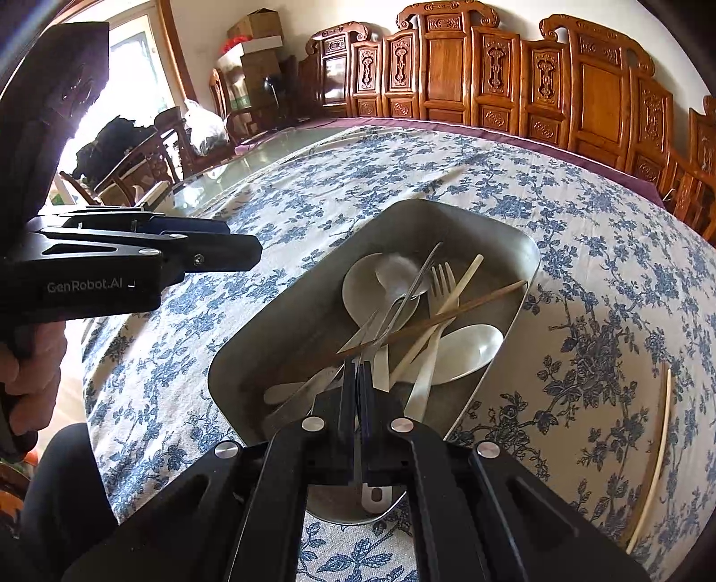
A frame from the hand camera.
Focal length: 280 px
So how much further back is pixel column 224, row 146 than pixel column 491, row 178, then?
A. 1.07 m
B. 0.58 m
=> A.
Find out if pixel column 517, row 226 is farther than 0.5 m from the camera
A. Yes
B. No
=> B.
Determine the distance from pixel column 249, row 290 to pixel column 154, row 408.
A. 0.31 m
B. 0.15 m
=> B.
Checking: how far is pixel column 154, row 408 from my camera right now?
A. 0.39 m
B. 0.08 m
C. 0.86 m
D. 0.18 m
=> D.
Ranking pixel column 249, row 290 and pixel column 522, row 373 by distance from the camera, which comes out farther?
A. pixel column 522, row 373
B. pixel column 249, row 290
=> B.
